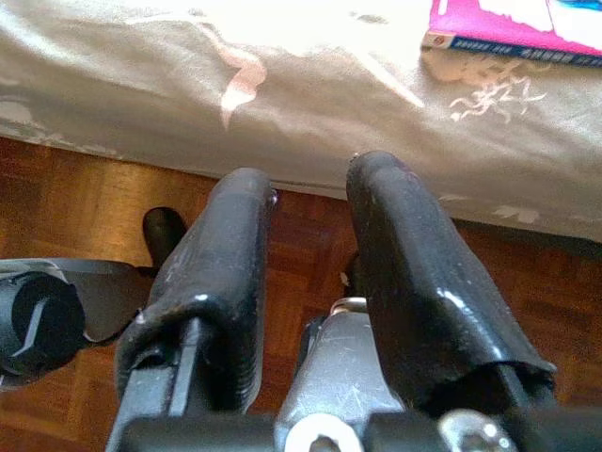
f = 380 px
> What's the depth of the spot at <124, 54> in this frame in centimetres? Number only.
26.3
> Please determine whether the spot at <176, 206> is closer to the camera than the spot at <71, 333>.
No.
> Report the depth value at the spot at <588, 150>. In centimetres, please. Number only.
24.7
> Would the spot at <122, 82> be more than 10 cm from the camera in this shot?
Yes.
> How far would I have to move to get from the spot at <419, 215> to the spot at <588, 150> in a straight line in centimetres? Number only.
25.6
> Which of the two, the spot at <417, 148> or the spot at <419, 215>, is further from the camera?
spot at <417, 148>
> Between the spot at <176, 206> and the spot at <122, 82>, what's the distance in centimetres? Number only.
43.5
